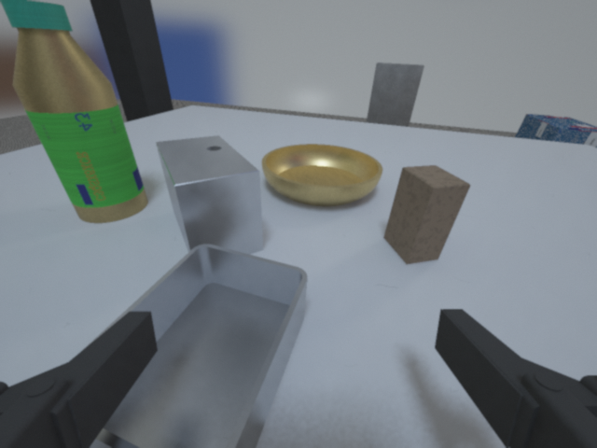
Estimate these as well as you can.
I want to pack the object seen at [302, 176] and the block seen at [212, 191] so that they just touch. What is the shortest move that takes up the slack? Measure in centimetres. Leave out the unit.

3.9

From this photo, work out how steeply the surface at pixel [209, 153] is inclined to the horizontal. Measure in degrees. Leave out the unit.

6

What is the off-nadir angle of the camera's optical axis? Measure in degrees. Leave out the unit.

57

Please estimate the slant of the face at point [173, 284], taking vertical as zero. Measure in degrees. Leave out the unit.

0

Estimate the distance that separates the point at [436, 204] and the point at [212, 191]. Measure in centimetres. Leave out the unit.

13.7

